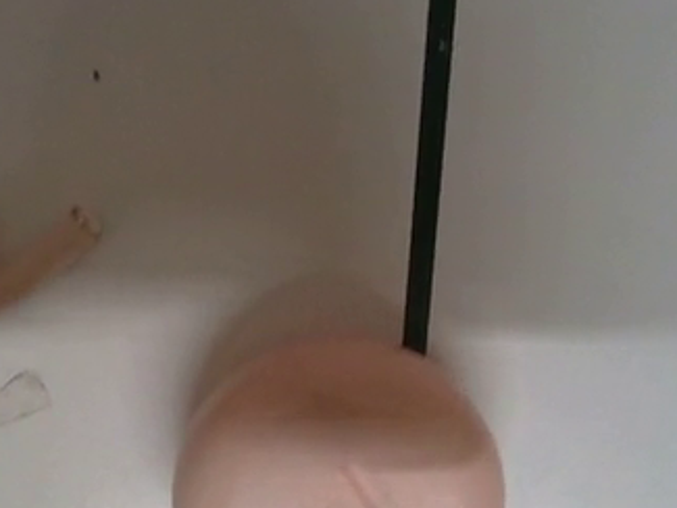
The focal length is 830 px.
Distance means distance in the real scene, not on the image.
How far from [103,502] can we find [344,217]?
0.062 m

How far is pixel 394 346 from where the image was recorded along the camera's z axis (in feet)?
0.415

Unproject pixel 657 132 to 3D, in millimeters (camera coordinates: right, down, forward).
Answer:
(47, -18, 130)

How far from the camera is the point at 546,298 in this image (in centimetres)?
13.3

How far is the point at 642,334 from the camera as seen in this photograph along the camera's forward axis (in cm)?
13.6

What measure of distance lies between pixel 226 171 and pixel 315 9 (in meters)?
0.026

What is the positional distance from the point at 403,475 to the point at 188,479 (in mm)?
31

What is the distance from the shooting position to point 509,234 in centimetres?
13.1

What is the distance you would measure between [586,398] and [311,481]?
5.0 cm

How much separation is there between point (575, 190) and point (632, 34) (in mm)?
23

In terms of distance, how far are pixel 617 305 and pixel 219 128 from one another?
6.8 cm

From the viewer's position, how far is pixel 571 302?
0.440 ft

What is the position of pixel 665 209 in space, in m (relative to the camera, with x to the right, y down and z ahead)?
(0.049, -0.006, 0.133)

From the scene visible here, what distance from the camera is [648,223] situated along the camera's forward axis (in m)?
0.133

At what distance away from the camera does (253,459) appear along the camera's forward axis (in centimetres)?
11.3

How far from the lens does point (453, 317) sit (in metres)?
0.132

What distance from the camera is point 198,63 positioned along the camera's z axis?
121mm

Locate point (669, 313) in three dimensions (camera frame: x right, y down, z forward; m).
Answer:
(0.051, 0.010, 0.136)
